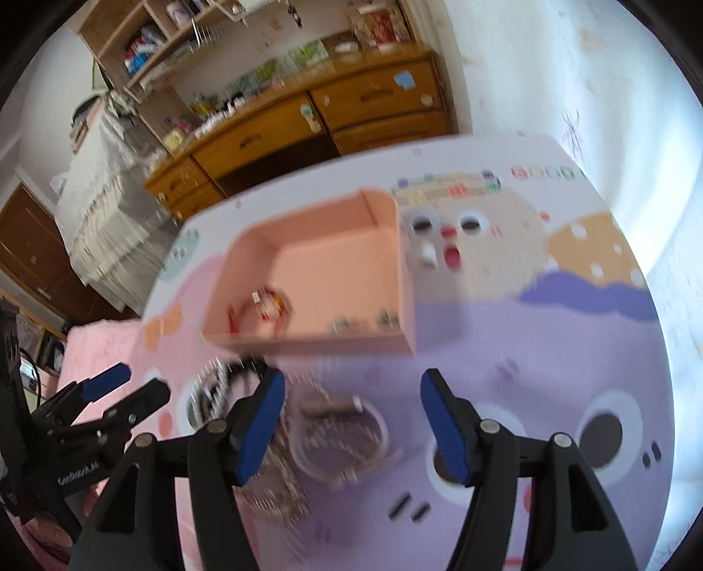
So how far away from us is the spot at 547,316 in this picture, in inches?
6.1in
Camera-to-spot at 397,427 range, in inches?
6.4in
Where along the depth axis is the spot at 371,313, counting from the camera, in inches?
8.2in
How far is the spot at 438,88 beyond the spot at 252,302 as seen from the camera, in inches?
9.6in
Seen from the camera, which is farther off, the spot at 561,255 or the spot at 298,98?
the spot at 298,98
